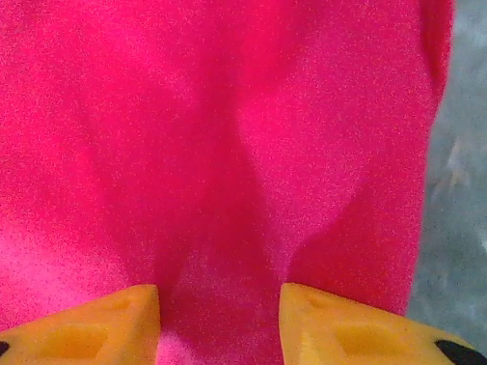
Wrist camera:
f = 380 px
Operator: Are my fingertips within 2 cm of the cloth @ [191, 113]?
(a) Yes (b) No
Robot: b
